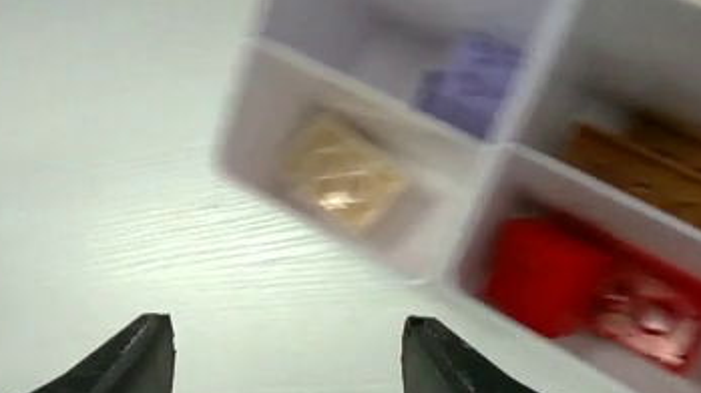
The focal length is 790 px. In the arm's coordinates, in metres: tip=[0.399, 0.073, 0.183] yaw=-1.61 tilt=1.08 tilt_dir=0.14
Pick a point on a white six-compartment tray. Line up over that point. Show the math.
White six-compartment tray: pixel (557, 45)
Spot straight below the gripper: (439, 358)
Offset right in the image ≈ 0.054 m
Offset up in the image ≈ 0.084 m
Image right, in the arm's axes = (cos(yaw), sin(yaw)) = (cos(-1.61), sin(-1.61)) = (-0.039, -0.999)
Image up, in the arm's axes = (-sin(yaw), cos(yaw)) = (0.999, -0.039)
Move = offset right × image right + offset up × image up = 0.054 × (-0.039, -0.999) + 0.084 × (0.999, -0.039) = (0.082, -0.057) m
New position = tip + move = (0.399, 0.073) + (0.082, -0.057) = (0.481, 0.016) m
Length of the move = √(0.082² + (-0.057)²) = 0.100 m
Lined up before moving (within 0.02 m)? 0.100 ≥ 0.02, so no
